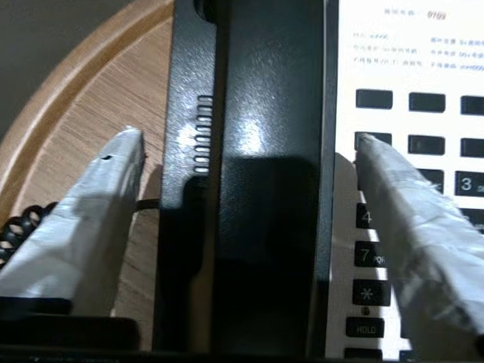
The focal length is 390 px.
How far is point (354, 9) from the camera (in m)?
0.17
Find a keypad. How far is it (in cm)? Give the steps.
Pixel: (426, 145)
Edge pixels: (408, 145), (444, 145)
Apparent size = 444 − 408 = 36 px
Actual size ≈ 1.5 cm
Distance = focal length × actual size / apparent size = 390 × 1.5 / 36 = 16.2 cm
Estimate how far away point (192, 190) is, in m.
0.15
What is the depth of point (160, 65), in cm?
21.0
